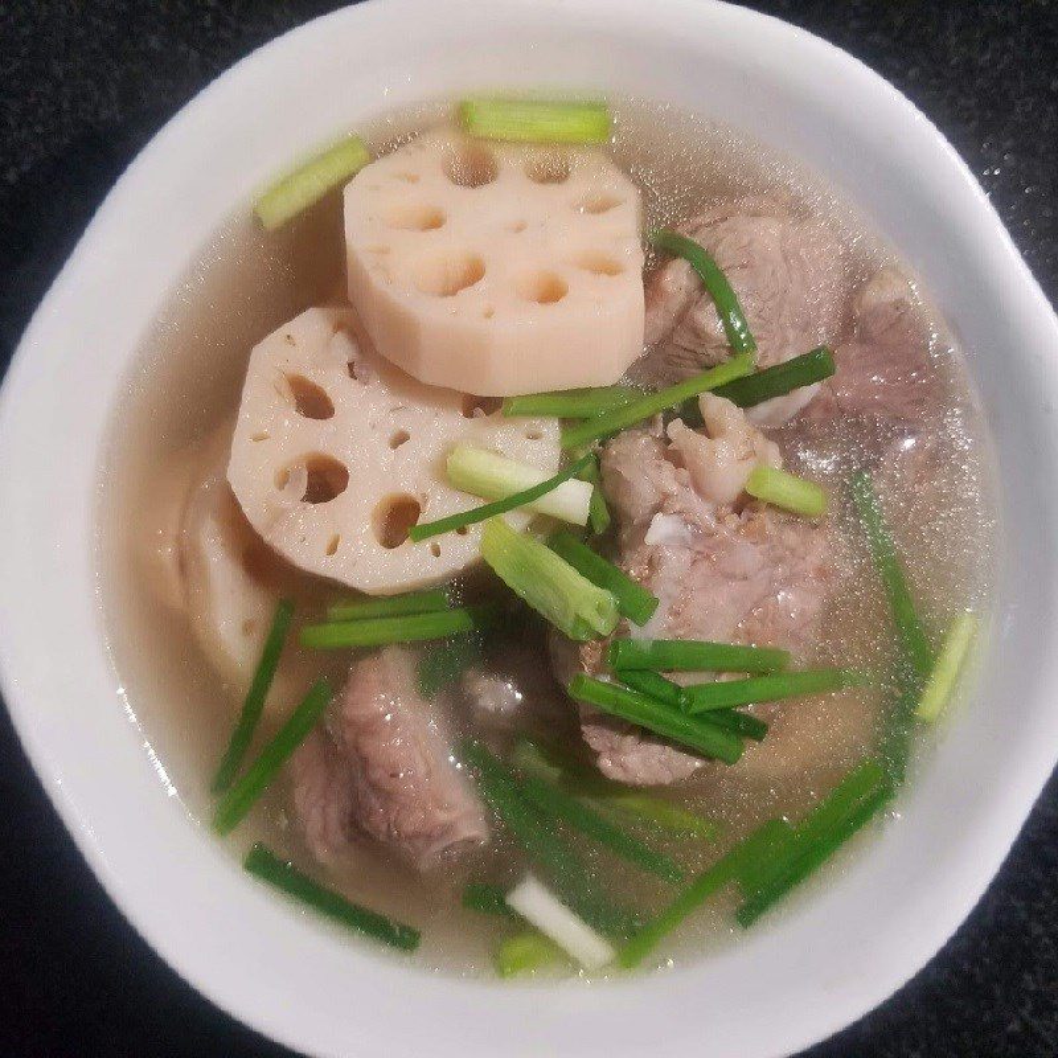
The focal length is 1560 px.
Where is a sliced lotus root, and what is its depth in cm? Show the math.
Position in the image: (360, 456)
Endpoints: (244, 393), (521, 525)
Apparent size = √((521 − 244)² + (525 − 393)²) = 307 px
Physical size ≈ 5.6 cm
Depth = focal length × physical size / apparent size = 1560 × 5.6 / 307 = 28.5 cm
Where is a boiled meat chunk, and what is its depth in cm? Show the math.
Position in the image: (700, 583)
Endpoints: (650, 784), (747, 427)
Apparent size = √((747 − 650)² + (784 − 427)²) = 370 px
Physical size ≈ 6.7 cm
Depth = focal length × physical size / apparent size = 1560 × 6.7 / 370 = 28.2 cm
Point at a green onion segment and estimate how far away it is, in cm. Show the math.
Position in the image: (254, 698)
Endpoints: (220, 792), (290, 601)
Apparent size = √((290 − 220)² + (792 − 601)²) = 203 px
Physical size ≈ 3.8 cm
Depth = focal length × physical size / apparent size = 1560 × 3.8 / 203 = 29.2 cm
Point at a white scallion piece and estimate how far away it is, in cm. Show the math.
Position in the image: (515, 480)
Endpoints: (448, 460), (590, 507)
Apparent size = √((590 − 448)² + (507 − 460)²) = 150 px
Physical size ≈ 2.6 cm
Depth = focal length × physical size / apparent size = 1560 × 2.6 / 150 = 27.0 cm
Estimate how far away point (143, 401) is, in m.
0.303
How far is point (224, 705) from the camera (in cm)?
30.1
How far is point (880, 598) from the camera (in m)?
0.304
